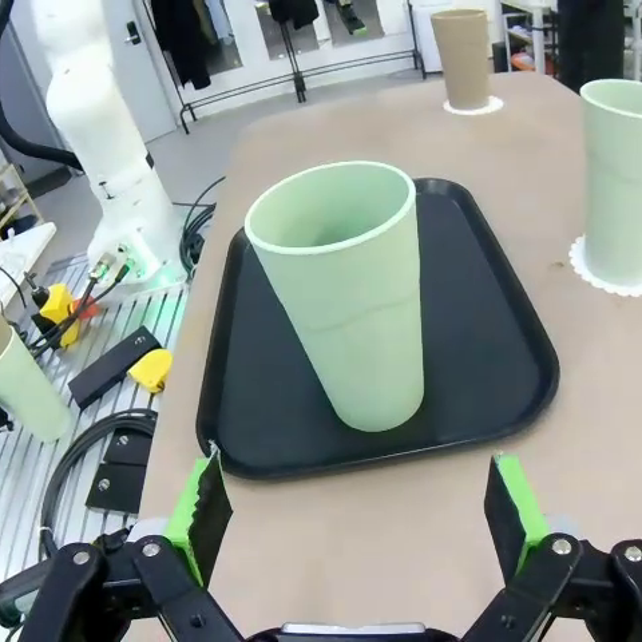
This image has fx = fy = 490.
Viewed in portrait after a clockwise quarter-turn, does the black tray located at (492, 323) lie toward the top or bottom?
bottom
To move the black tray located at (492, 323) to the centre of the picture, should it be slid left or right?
left
